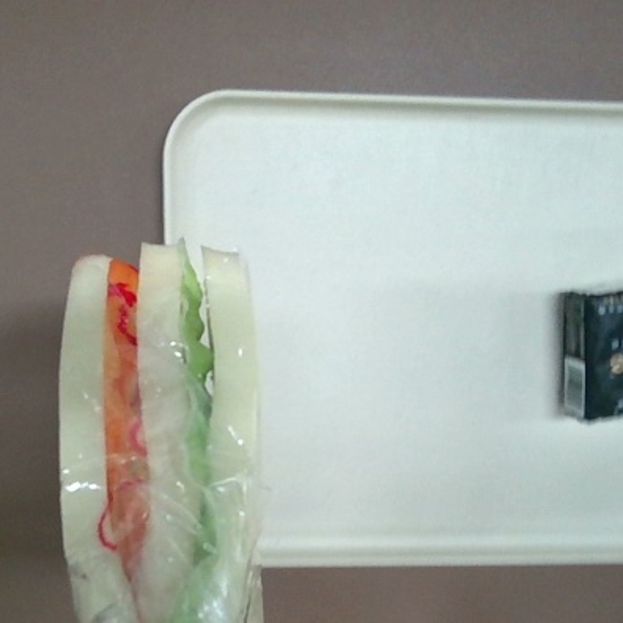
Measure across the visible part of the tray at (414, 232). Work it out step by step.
Actual span ≈ 27.2 cm
Edge pixels: (459, 99), (459, 562)
Apparent span = 562 - 99 = 463 px
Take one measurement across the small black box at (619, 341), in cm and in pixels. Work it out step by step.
Actual span ≈ 7.1 cm
Edge pixels: (619, 289), (621, 415)
Apparent span = sqrt((621 - 619)^2 + (415 - 289)^2) = 126 px
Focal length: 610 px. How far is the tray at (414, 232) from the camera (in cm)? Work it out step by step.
Depth = focal length * actual span / apparent span = 610 * 27.2 / 463 = 35.8 cm
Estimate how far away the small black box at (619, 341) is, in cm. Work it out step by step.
Depth = focal length * actual span / apparent span = 610 * 7.1 / 126 = 34.4 cm
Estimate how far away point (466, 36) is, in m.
0.316
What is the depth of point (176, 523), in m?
0.136
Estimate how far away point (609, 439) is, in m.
0.372
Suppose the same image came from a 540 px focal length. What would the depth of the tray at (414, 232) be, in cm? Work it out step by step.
Depth = focal length * actual span / apparent span = 540 * 27.2 / 463 = 31.7 cm
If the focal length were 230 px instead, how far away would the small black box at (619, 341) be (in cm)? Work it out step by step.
Depth = focal length * actual span / apparent span = 230 * 7.1 / 126 = 13.0 cm
